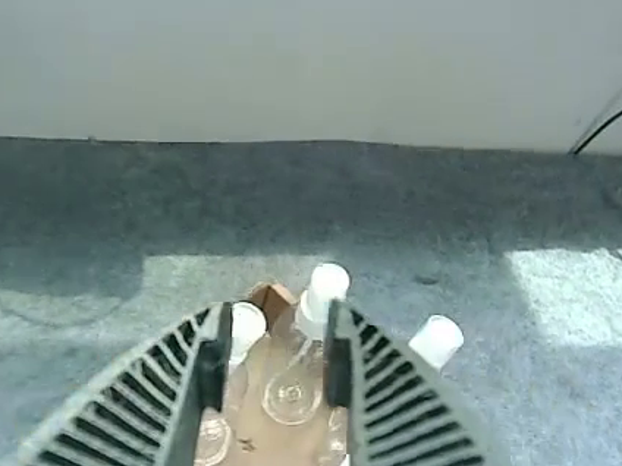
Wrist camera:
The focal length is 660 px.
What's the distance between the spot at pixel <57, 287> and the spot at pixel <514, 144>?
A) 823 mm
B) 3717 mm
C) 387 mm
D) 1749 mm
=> C)
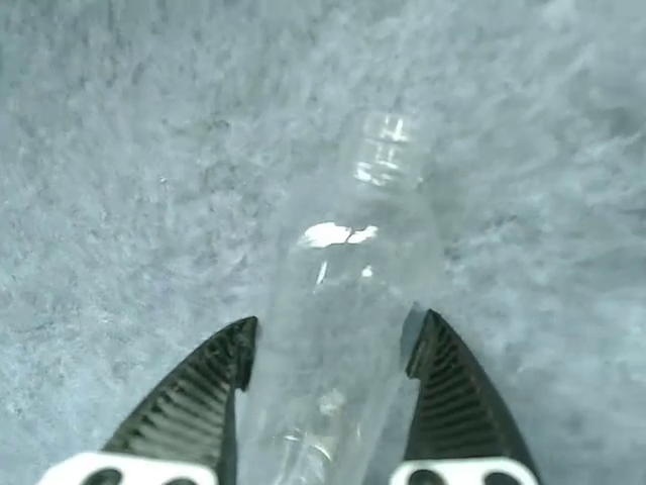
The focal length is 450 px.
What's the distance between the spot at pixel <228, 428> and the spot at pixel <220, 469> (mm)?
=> 10 mm
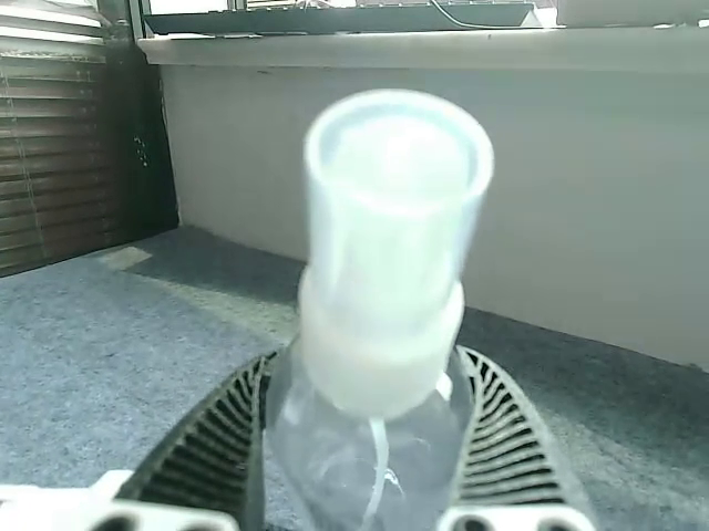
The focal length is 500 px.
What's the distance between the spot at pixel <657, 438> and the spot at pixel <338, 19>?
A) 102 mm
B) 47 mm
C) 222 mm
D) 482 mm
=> D)
